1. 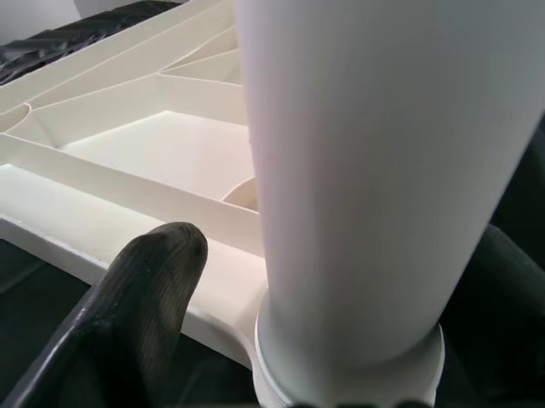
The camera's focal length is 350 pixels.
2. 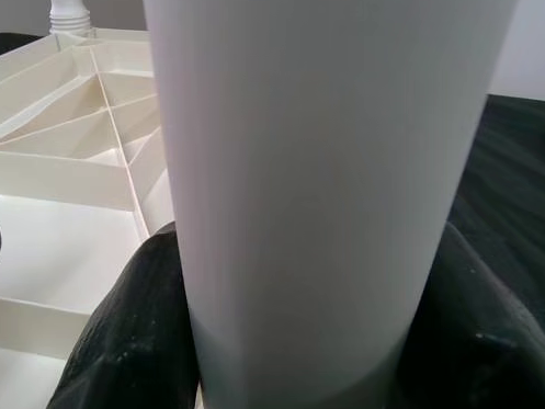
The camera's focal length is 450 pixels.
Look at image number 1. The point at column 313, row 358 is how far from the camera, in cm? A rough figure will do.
7 cm.

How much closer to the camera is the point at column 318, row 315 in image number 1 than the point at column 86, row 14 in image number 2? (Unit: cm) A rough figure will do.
43 cm.

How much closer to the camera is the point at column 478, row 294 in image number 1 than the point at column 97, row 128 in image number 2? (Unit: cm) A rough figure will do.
24 cm.

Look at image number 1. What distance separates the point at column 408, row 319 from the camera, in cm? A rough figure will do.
6 cm.

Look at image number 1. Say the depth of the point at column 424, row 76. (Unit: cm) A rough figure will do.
4 cm.

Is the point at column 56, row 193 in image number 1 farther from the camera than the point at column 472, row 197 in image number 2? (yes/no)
No.

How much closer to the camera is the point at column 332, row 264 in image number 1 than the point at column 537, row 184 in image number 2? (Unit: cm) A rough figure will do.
24 cm.

